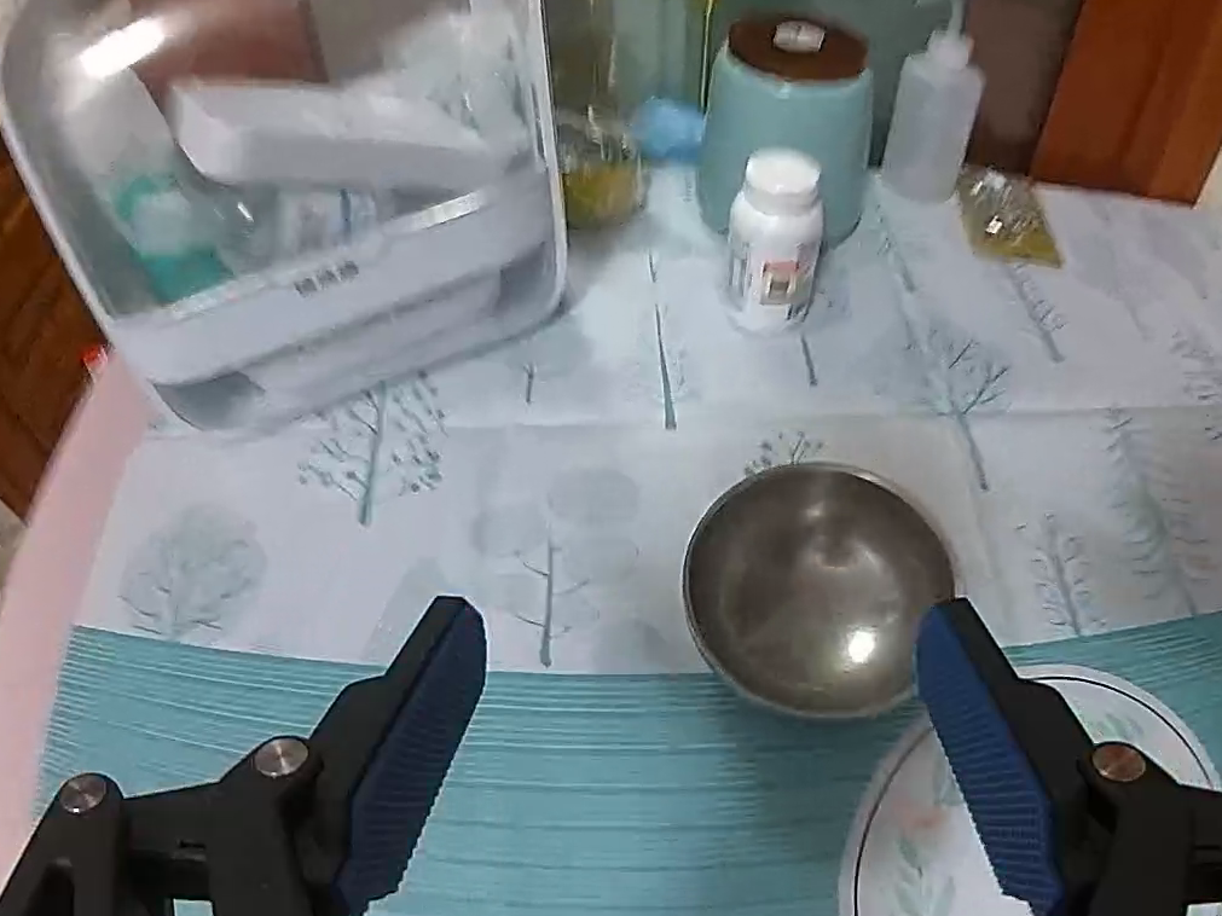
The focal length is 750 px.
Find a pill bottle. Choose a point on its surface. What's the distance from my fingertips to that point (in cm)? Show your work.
Where the fingertips would meet: at (690, 613), depth ≈ 13.1 cm
Pill bottle: at (776, 239), depth ≈ 38.2 cm
Forward = object depth - fingertip depth = 38.2 - 13.1 = 25.1 cm
Right of the fingertips ≈ 4.5 cm
Down from the fingertips ≈ -13.0 cm
Total distance = √(forward² + right² + down²) = √(25.1² + 4.5² + (-13.0)²) = 28.6 cm
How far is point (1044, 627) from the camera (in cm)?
32.3
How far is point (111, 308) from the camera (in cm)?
26.8
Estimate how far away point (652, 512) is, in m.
0.36
